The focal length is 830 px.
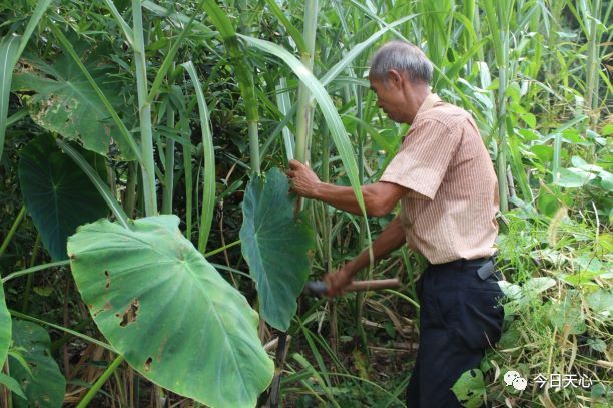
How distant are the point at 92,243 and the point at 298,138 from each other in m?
0.70

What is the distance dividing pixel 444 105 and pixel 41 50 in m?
1.20

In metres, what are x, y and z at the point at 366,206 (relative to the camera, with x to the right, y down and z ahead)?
(0.16, 0.01, 2.24)

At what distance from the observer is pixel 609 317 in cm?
209

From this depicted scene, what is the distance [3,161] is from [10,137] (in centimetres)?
8

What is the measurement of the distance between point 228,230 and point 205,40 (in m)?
0.96

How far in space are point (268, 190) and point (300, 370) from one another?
956 millimetres

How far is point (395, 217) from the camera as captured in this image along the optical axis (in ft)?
9.39

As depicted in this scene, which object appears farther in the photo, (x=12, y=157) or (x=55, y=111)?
(x=12, y=157)

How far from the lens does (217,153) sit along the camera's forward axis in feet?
9.57

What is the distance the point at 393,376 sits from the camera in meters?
3.13

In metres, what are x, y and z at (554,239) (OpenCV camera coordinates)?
(0.63, 0.09, 2.10)

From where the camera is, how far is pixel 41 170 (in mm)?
2441

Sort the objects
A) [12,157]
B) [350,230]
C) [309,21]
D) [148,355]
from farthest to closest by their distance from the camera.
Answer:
[350,230]
[12,157]
[309,21]
[148,355]

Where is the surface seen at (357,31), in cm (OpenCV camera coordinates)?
(16, -55, 264)

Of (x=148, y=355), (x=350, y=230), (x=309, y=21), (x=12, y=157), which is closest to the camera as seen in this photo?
(x=148, y=355)

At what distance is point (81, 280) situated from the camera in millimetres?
1726

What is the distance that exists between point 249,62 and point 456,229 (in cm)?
73

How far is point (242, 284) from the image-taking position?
121 inches

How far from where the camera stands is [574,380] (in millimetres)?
2115

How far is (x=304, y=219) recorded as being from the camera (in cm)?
236

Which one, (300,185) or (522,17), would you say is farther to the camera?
(522,17)
